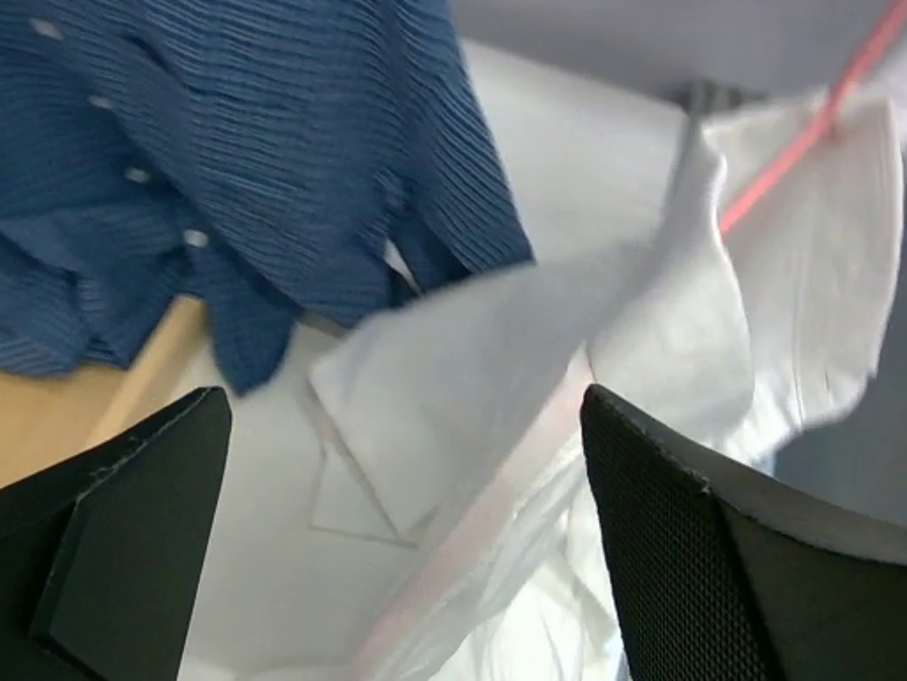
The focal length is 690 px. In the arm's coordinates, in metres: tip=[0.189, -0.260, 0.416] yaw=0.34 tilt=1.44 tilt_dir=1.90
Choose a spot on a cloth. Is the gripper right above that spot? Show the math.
Cloth: at (122, 101)
Where the gripper would land: (376, 646)
Gap right in the picture ≈ -0.175 m
Gap up in the picture ≈ 0.295 m
Picture right, in the arm's axes = (cos(yaw), sin(yaw)) = (cos(0.34), sin(0.34)) = (0.943, 0.333)
Picture up, in the arm's axes = (-sin(yaw), cos(yaw)) = (-0.333, 0.943)
Move = gap right × picture right + gap up × picture up = -0.175 × (0.943, 0.333) + 0.295 × (-0.333, 0.943) = (-0.263, 0.220) m
Goal = tip + move = (0.189, -0.260) + (-0.263, 0.220) = (-0.074, -0.040) m
Length of the move = √((-0.263)² + 0.220²) = 0.343 m
Lined up (within 0.02 m)? 0.343 ≥ 0.02, so no
